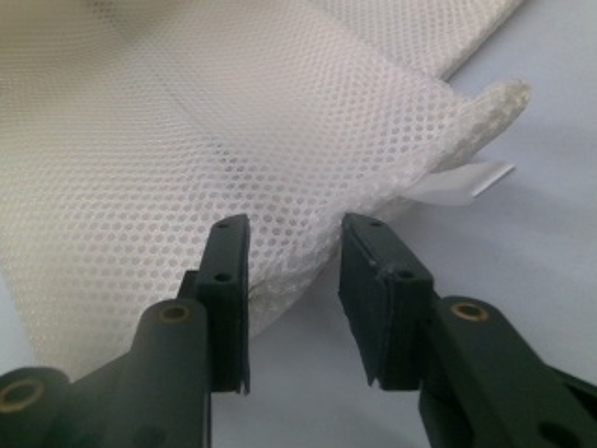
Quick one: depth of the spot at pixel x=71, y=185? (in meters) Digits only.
0.156
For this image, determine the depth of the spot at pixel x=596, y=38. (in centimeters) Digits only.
17.4
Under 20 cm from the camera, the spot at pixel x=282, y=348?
yes
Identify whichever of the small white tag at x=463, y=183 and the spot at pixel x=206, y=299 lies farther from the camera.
small white tag at x=463, y=183
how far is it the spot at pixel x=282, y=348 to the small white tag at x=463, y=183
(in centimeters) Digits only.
7.4
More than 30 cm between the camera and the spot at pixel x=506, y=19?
no
